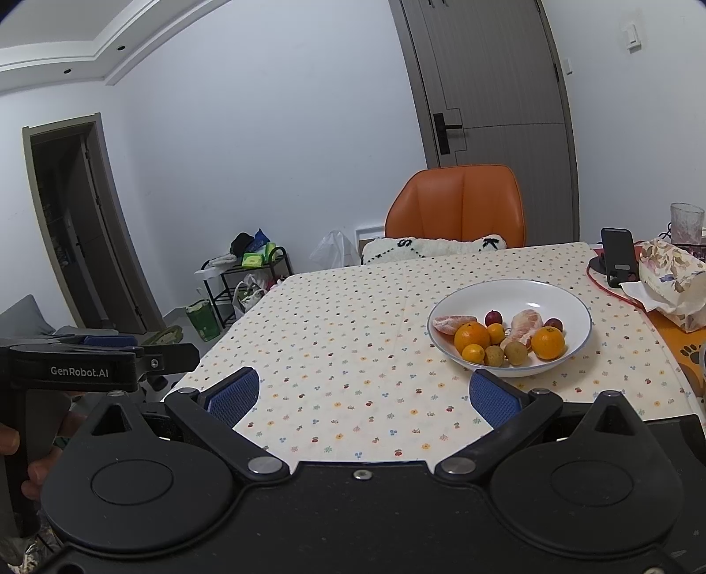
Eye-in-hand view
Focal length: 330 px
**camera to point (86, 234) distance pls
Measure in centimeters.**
230.5

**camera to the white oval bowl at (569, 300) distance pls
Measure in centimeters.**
37.2

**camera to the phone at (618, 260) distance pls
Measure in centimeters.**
43.6

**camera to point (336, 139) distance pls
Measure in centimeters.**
179.8

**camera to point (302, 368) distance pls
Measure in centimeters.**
44.0

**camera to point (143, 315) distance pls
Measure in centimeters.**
255.2

